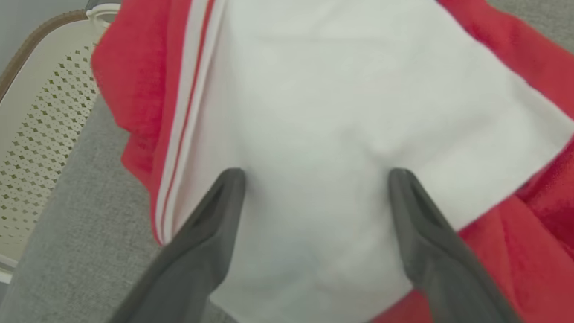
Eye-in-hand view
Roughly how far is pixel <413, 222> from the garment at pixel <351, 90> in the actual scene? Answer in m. roughly 0.041 m
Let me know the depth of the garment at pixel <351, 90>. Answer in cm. roughly 10.1 cm
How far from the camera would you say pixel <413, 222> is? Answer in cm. roughly 8.1 cm
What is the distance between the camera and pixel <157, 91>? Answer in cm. roughly 12.2 cm
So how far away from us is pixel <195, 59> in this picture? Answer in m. roughly 0.108 m
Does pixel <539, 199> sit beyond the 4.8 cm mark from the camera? yep
